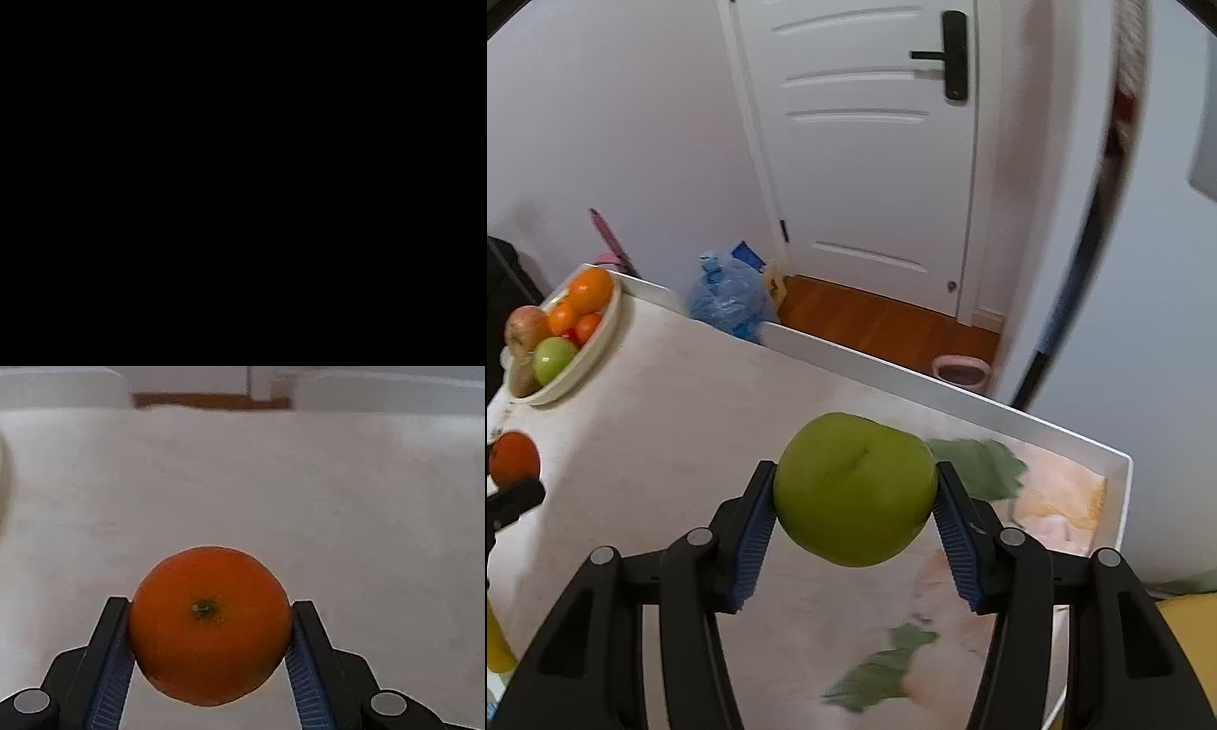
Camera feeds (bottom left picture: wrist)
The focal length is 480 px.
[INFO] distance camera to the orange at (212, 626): 4 in.
